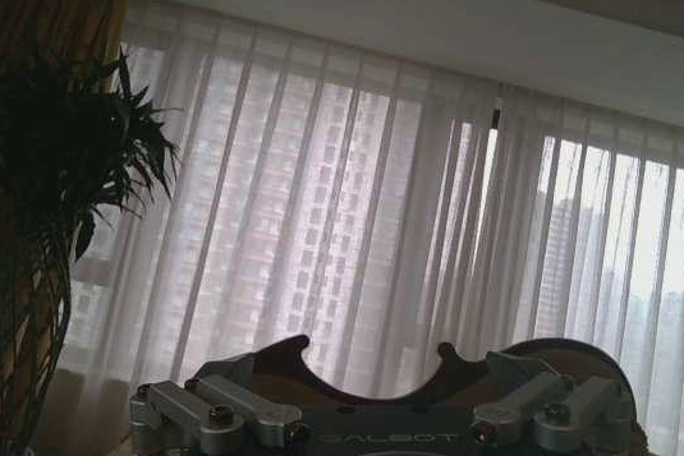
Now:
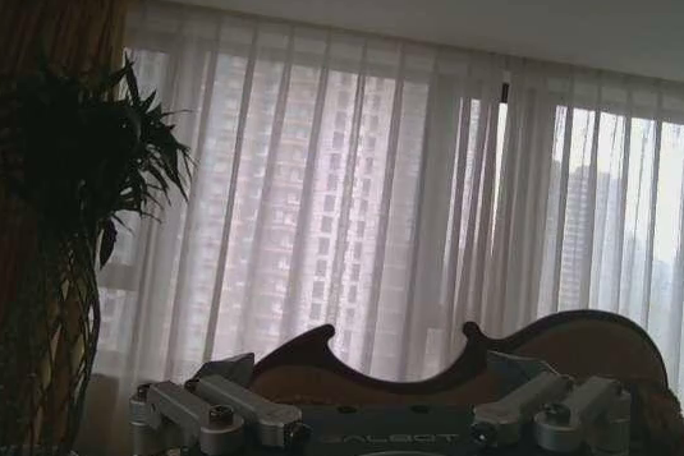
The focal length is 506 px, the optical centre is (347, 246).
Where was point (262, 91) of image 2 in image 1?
[256, 98]
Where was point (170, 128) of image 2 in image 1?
[160, 125]
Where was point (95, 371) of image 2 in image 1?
[60, 366]
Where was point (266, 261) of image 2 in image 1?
[247, 268]
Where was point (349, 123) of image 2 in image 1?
[341, 137]
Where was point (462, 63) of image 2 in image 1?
[456, 87]
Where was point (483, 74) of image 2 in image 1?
[476, 99]
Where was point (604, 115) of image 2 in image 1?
[590, 149]
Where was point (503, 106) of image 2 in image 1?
[493, 132]
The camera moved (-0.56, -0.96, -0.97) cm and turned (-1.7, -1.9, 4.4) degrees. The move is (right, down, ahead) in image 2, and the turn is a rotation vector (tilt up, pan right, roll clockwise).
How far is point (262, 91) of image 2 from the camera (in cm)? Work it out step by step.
Match in image 1: (256, 98)
Lens distortion: small
With the camera's turn undone = (256, 98) rotated by (1.7, 1.9, -4.4) degrees = (261, 89)
Parallax in y = 89 − 91 = -2 px, too small to triangulate
Estimated depth ≈ 251.8 cm
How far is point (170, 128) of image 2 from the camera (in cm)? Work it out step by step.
Match in image 1: (160, 125)
Lens distortion: small
With the camera's turn undone = (160, 125) rotated by (1.7, 1.9, -4.4) degrees = (168, 125)
Parallax in y = 125 − 128 = -3 px, too small to triangulate
Estimated depth ≈ 185.4 cm
